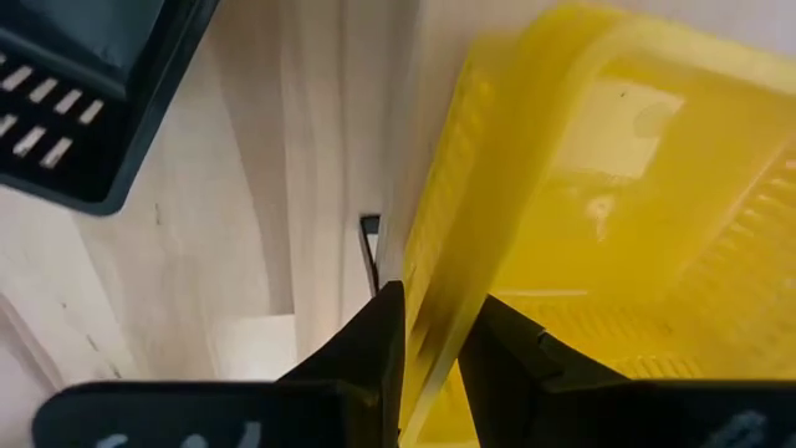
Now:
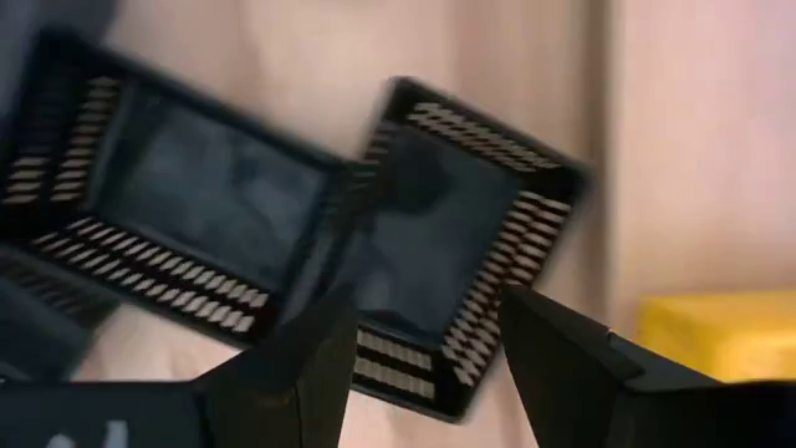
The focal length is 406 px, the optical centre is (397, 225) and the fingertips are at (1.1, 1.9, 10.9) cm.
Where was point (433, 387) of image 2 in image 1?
[68, 146]
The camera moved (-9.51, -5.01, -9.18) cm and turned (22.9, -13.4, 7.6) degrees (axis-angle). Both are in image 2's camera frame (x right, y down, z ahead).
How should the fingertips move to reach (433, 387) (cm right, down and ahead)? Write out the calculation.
In image 1: (68, 146)
Lens distortion: small
Corrected for the turn = (68, 146) rotated by (-22.9, 13.4, -7.6) degrees = (201, 344)
Disparity in x = 201 − 433 = -232 px
Pixels from centre = 201 − 397 = -196 px
Depth = (focal length × move right − pixels from centre × move ahead) ÷ disparity = (406 × (-9.51) − (-196) × (-9.18)) ÷ (-232) = (-3861.06 − 1799.28) ÷ (-232) = -5660.34 ÷ (-232) = 24.4 cm
Right of the camera = (x − centre x) × depth ÷ focal length = (433 − 397) × 24.4 ÷ 406 = 2.2 cm
Down from the camera = (y − centre y) × depth ÷ focal length = (387 − 225) × 24.4 ÷ 406 = 9.7 cm
Offset = (right, down, depth) − fingertips = (2.2, 9.7, 24.4) − (1.1, 1.9, 10.9) = (1.1, 7.8, 13.5) cm
If I closed now, would that point be between the fingertips? no
